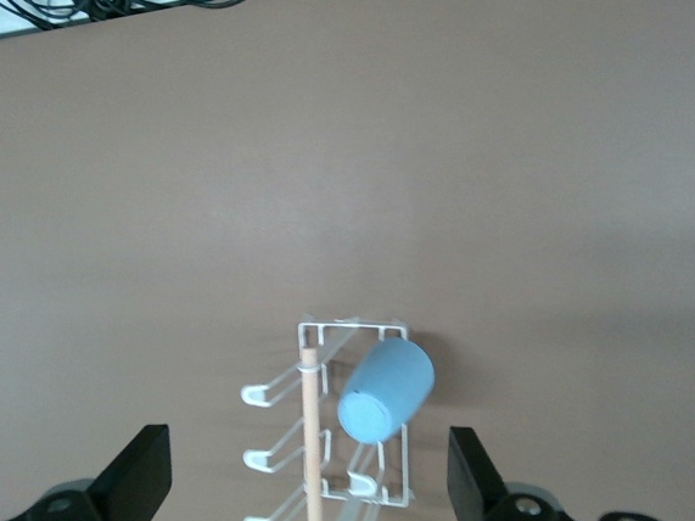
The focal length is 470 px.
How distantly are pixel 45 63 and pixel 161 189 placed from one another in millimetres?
258

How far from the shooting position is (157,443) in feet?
0.449

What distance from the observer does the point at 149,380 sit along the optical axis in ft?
2.187

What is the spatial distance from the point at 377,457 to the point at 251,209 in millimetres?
356

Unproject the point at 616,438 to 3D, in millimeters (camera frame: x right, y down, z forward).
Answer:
(301, 200, 523)

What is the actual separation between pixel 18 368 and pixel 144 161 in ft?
1.308

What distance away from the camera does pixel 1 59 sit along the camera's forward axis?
0.686m

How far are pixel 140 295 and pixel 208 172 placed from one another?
0.664 ft

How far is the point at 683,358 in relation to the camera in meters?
0.501

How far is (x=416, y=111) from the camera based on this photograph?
0.550m

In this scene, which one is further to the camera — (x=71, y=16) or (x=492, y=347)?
(x=71, y=16)

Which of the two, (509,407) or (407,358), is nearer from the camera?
(407,358)

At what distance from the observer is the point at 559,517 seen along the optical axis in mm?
102

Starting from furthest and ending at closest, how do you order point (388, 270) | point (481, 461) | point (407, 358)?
point (388, 270)
point (407, 358)
point (481, 461)

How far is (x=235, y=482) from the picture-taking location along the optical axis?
2.123 feet

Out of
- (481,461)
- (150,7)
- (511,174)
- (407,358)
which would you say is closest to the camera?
(481,461)

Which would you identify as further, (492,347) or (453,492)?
(492,347)

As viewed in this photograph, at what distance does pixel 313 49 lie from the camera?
1.881ft

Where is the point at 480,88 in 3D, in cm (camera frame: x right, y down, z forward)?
(14.7, -19.1, 53.2)

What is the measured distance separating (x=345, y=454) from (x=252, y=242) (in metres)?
0.300

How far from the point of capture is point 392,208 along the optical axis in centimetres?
56.4

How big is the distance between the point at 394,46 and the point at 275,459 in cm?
54.5

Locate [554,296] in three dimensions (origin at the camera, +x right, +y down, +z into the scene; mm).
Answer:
(231, 40, 528)
